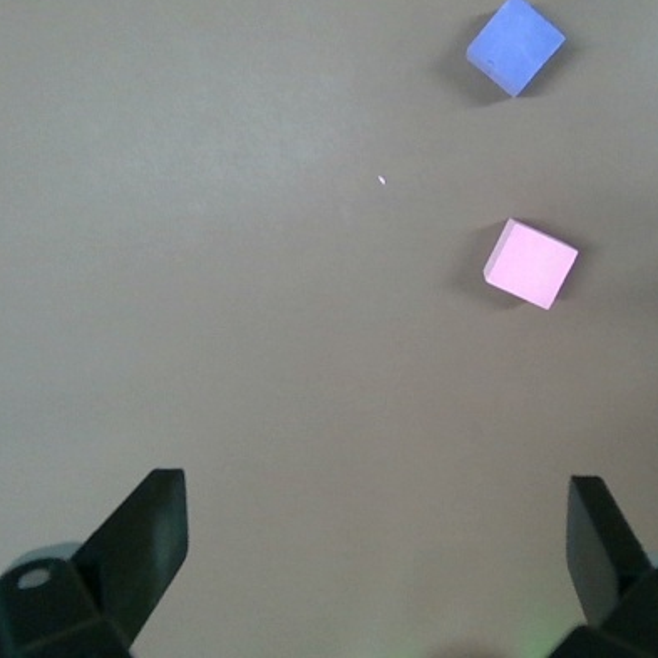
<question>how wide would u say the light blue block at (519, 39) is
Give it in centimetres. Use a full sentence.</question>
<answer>To grasp the light blue block at (519, 39), the gripper must open about 6.0 centimetres.</answer>
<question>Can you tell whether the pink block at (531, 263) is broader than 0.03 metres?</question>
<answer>yes</answer>
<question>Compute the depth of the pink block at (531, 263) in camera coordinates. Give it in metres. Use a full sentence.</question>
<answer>Seen from the camera, the pink block at (531, 263) lies at a depth of 0.581 metres.</answer>
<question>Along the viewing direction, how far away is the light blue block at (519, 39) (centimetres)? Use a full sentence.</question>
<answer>Looking through the camera, the light blue block at (519, 39) is about 55.0 centimetres away.</answer>
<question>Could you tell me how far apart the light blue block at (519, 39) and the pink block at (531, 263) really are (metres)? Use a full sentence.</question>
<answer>The estimated distance from the pink block at (531, 263) to the light blue block at (519, 39) is 0.194 metres.</answer>
